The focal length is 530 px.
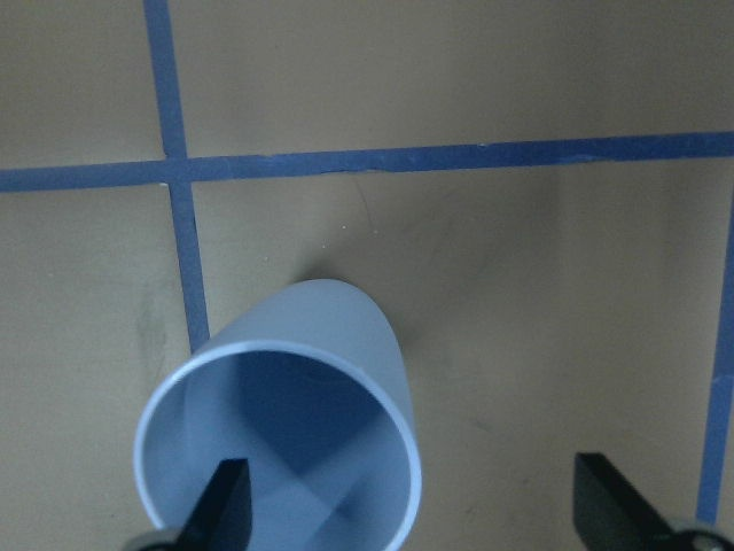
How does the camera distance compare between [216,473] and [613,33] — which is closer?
[216,473]

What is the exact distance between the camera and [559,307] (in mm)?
233

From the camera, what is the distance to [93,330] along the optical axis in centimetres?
24.9

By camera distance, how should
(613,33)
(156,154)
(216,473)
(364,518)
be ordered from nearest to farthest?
(216,473) → (364,518) → (613,33) → (156,154)

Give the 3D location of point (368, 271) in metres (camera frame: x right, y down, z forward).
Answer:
(-0.002, 0.000, 0.234)

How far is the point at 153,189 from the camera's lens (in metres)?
0.231

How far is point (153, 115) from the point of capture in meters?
0.223

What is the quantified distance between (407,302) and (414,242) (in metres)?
0.027

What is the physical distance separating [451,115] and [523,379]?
122mm

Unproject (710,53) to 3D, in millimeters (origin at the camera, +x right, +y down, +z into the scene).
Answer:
(131, -85, 204)

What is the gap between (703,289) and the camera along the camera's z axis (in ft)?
0.747

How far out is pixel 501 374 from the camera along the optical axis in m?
0.243

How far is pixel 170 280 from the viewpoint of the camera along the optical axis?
0.241 m

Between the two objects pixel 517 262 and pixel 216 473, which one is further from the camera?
pixel 517 262

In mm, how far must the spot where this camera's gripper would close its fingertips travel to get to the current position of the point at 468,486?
115

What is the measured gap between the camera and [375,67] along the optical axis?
21.3 centimetres

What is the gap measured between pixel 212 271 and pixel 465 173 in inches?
4.69

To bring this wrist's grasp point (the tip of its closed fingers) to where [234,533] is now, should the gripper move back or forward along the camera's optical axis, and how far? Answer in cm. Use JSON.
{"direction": "back", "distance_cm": 3.1}

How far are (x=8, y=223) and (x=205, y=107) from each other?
0.352 feet

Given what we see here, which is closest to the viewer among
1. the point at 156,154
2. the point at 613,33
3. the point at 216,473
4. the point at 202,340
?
the point at 216,473

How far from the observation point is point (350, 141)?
221mm

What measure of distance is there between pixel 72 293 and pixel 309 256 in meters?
0.113

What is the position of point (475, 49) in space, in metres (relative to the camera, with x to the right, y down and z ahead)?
(0.040, -0.088, 0.209)

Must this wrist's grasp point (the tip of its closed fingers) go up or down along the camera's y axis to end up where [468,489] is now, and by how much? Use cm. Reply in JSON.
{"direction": "down", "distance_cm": 4.7}

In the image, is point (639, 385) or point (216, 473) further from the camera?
point (639, 385)

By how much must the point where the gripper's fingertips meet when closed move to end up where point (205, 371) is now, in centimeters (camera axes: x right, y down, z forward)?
(-6.8, -2.6, 2.2)

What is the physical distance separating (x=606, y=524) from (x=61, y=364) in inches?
9.60
